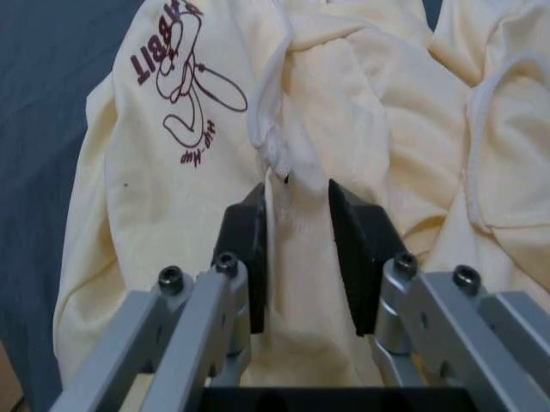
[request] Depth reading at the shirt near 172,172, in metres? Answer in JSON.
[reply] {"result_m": 0.156}
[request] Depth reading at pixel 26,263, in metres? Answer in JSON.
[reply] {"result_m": 0.183}
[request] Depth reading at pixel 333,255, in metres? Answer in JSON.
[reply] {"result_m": 0.133}
